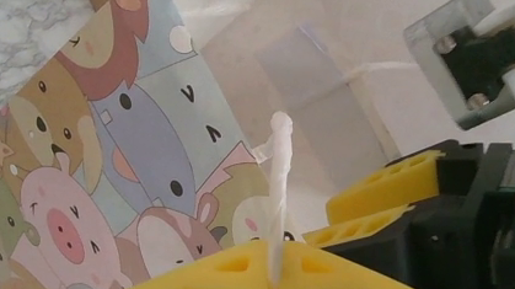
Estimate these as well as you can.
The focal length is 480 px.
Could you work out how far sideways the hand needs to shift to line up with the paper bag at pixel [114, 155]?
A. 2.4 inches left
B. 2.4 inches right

A

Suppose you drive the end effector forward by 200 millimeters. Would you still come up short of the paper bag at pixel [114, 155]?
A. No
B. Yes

A

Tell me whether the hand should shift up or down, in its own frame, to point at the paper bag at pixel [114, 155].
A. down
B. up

A

